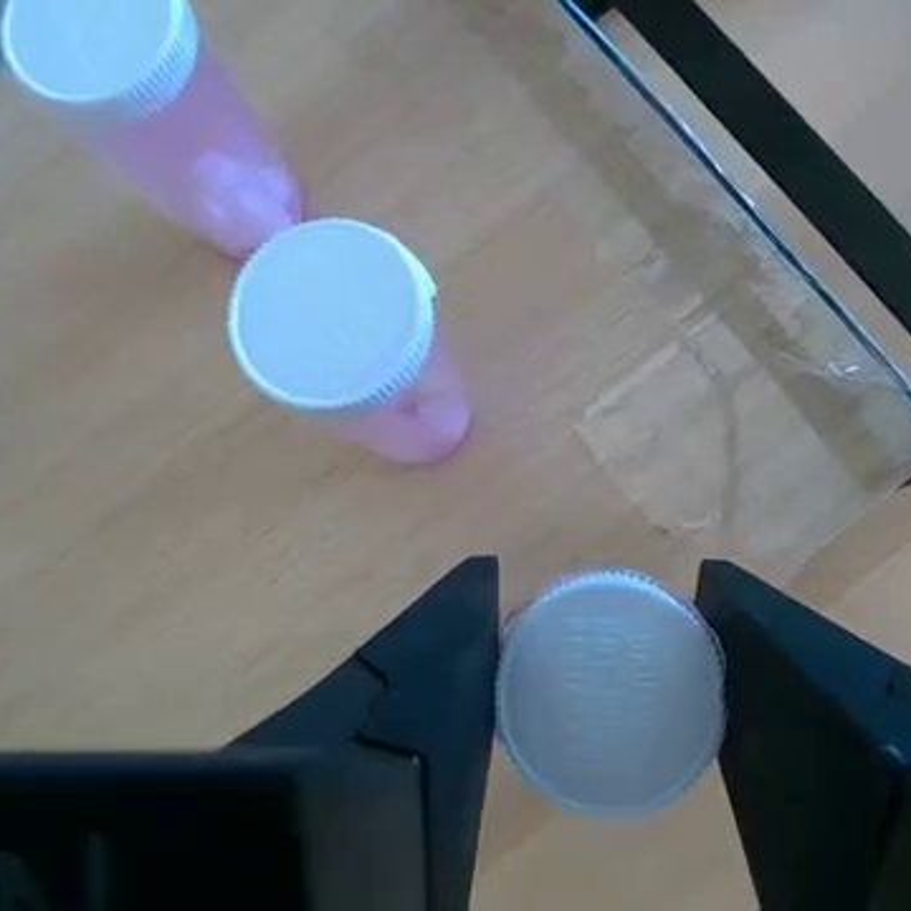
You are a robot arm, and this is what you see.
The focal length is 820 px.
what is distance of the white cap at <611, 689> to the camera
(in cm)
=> 9.1 centimeters
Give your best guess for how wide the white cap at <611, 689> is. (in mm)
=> 25 millimeters
